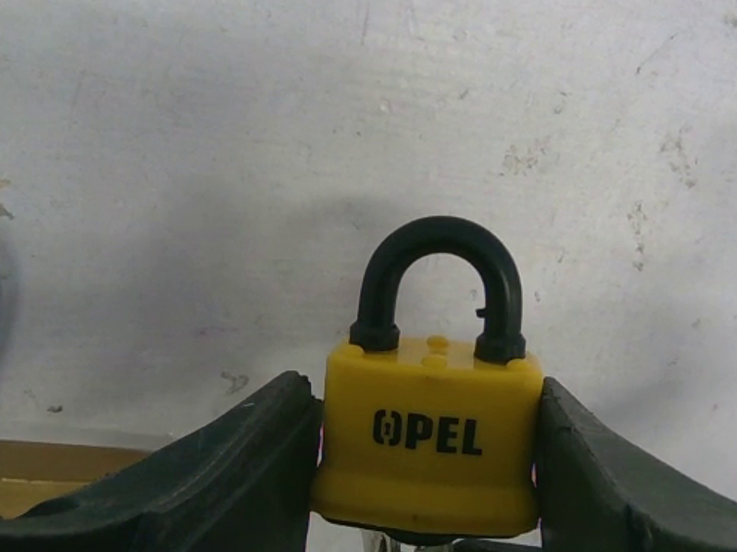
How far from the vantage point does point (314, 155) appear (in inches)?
6.91

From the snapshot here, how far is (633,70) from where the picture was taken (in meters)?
0.213

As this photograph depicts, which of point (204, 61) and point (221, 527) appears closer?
point (221, 527)

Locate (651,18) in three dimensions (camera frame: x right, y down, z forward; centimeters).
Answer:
(9.4, -8.6, 20.9)

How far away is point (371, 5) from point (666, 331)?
0.610 feet

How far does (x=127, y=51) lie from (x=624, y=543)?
0.140m

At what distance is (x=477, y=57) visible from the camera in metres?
0.187

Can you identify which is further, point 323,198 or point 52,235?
point 323,198

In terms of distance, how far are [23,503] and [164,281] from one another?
0.060m

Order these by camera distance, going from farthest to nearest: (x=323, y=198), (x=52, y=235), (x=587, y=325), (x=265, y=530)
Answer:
(x=587, y=325) > (x=323, y=198) > (x=52, y=235) > (x=265, y=530)

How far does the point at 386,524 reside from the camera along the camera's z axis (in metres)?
0.124

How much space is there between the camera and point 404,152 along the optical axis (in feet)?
0.611

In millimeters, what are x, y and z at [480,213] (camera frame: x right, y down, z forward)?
(36, -20, 205)

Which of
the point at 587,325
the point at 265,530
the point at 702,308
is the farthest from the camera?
the point at 702,308

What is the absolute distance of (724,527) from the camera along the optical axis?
0.060 m

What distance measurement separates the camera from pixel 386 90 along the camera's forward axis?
0.178 meters

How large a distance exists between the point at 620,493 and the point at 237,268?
12.3 cm

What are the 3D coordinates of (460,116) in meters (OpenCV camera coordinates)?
(0.028, -0.047, 0.191)

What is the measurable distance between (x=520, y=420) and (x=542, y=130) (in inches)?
4.52

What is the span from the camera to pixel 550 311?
0.232 meters

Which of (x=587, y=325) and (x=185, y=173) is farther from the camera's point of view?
(x=587, y=325)

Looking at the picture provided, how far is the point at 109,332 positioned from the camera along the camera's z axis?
167mm

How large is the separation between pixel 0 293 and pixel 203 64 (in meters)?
0.067
